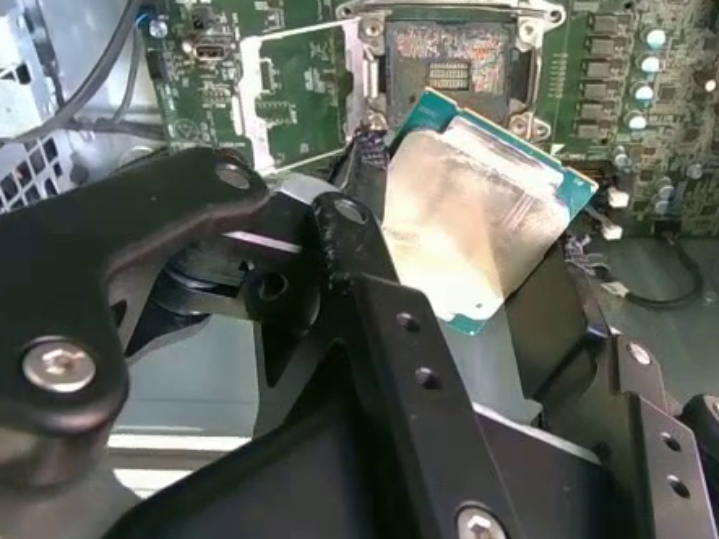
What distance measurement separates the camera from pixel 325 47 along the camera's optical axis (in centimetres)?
30.0

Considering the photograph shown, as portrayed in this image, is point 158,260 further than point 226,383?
No

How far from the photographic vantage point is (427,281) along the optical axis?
15.3 cm

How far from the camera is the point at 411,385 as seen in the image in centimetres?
7.5

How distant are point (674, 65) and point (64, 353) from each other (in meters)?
0.300

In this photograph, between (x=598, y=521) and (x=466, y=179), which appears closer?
(x=598, y=521)

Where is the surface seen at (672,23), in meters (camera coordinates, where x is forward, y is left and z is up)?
(0.274, -0.140, 0.111)

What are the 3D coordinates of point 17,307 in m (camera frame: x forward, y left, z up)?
(0.067, 0.034, -0.004)

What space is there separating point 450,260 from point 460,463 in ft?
0.277

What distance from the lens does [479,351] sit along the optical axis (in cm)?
28.3

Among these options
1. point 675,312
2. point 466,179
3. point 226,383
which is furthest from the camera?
point 675,312

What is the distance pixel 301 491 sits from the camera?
66mm

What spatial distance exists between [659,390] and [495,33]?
0.717 ft

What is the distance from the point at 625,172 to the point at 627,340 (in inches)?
8.47

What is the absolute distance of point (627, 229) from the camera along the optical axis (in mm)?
341

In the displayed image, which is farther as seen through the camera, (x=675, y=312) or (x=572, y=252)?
(x=675, y=312)

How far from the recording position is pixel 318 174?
1.105ft

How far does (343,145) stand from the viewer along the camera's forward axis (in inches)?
12.91

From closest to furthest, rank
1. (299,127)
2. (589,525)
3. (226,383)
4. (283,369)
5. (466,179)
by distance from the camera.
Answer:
(589,525), (283,369), (466,179), (226,383), (299,127)

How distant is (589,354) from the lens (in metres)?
0.119

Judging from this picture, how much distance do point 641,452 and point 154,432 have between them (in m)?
0.200

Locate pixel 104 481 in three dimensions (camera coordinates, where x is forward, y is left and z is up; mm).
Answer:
(65, 25, -21)

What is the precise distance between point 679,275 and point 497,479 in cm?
28.9
